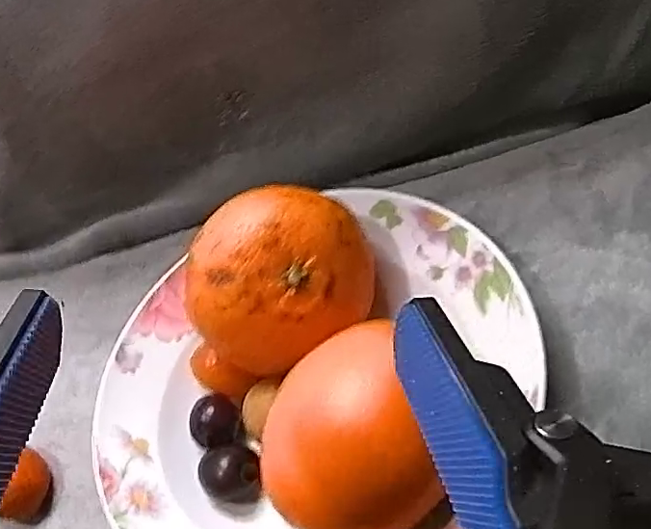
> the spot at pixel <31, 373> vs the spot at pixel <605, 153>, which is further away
The spot at pixel <605, 153>.
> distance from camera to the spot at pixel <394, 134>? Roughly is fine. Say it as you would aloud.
Twenty-seven centimetres.
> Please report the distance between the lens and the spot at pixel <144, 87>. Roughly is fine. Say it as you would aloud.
Twenty-five centimetres.
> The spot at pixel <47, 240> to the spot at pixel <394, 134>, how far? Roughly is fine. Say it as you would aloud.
Twenty-three centimetres.
